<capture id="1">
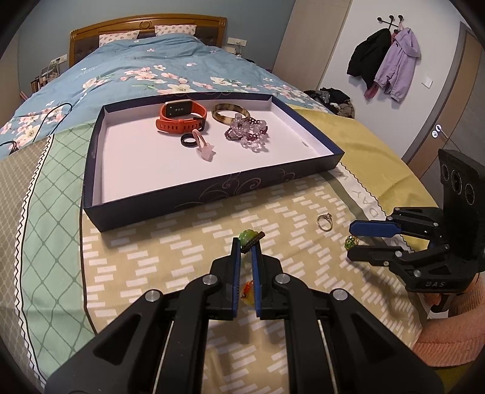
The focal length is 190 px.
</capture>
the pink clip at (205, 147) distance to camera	0.199 m
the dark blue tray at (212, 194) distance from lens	0.155 m
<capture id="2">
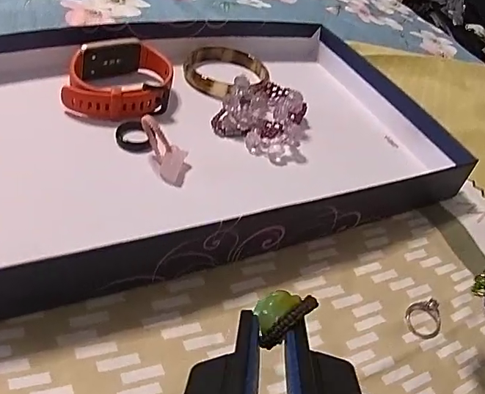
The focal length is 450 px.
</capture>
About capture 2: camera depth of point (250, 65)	0.335 m
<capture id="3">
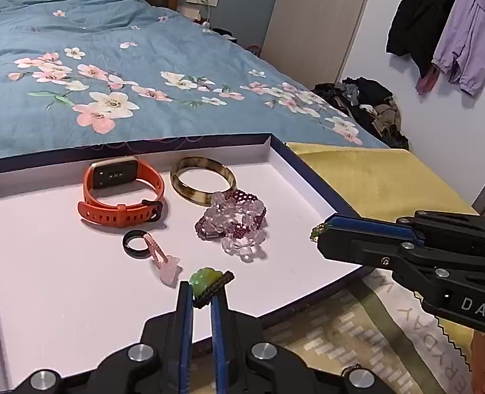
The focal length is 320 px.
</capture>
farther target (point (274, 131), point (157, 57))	Point (157, 57)
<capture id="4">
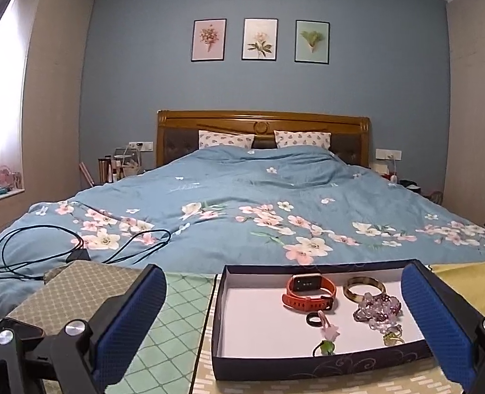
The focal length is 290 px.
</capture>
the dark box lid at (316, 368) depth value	0.226 m
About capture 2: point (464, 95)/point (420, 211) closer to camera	Point (420, 211)
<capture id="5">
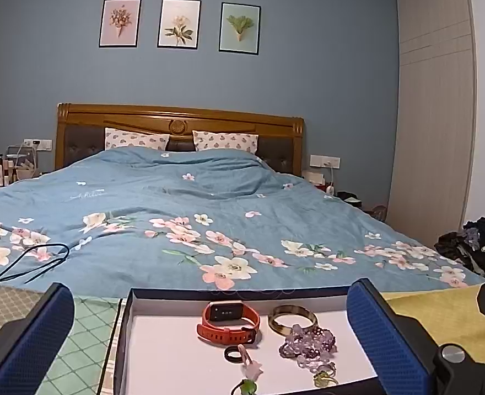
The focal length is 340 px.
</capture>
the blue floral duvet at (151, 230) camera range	0.811 m
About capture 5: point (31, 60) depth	2.144 m
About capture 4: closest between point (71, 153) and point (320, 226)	Point (320, 226)
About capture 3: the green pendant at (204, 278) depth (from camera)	0.121 m
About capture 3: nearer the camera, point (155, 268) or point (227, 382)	Point (227, 382)
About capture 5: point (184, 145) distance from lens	2.296 m
